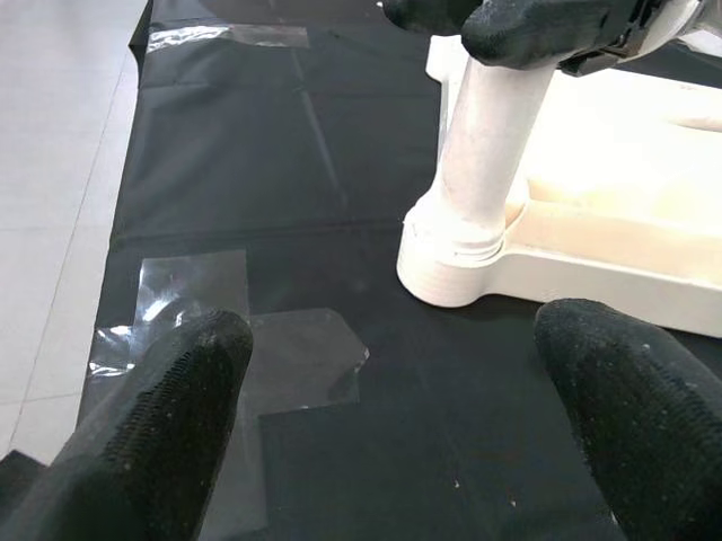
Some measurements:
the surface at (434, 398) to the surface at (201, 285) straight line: 15cm.
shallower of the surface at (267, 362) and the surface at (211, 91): The surface at (267, 362).
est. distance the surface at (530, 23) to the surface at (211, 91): 36cm.
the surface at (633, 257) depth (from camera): 29cm.
